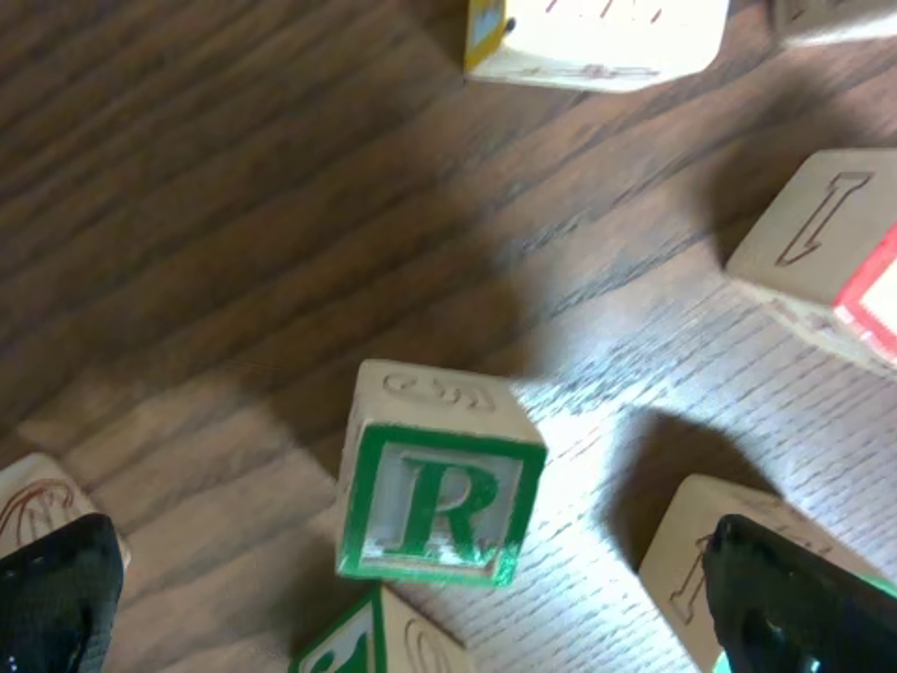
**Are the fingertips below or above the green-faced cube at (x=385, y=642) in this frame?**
Above

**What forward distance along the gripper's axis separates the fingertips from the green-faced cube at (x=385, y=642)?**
Approximately 8 mm

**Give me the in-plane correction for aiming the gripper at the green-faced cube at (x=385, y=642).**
3 mm left / 32 mm down

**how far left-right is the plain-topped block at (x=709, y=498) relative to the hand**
64 mm right

